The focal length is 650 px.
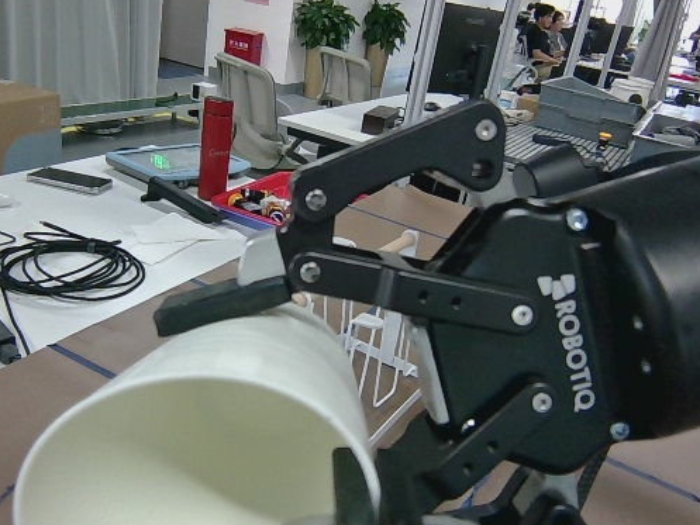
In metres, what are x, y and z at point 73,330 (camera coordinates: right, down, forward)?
(-0.384, 0.094, 0.899)

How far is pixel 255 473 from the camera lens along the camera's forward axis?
0.204m

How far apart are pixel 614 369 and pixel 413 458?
0.061 metres

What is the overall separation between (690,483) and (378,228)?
2.231 feet

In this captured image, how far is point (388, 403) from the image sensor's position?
0.736 m

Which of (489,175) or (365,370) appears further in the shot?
(365,370)

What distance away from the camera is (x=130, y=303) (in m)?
0.990

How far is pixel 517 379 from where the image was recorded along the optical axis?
0.182 metres

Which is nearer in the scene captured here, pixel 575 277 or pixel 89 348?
pixel 575 277

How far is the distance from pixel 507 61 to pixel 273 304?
195.0 cm

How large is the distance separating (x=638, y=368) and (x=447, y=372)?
0.049 metres

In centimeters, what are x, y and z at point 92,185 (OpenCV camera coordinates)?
(-55.0, -16.5, 137.7)

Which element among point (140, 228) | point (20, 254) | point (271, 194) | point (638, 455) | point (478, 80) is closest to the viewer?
point (638, 455)

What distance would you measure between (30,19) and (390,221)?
340.1 cm

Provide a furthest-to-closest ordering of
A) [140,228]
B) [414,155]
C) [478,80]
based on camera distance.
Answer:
[478,80] → [140,228] → [414,155]

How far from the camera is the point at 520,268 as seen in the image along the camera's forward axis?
0.177 metres

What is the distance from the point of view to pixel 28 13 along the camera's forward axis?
12.168ft

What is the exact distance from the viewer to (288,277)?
0.172m

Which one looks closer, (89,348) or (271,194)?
(89,348)

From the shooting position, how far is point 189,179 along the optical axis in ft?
4.778

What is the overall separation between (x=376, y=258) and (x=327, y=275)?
17 millimetres

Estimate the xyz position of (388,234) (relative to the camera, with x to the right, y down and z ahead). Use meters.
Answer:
(0.070, -0.052, 1.211)

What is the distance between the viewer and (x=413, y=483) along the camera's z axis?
5.59 inches
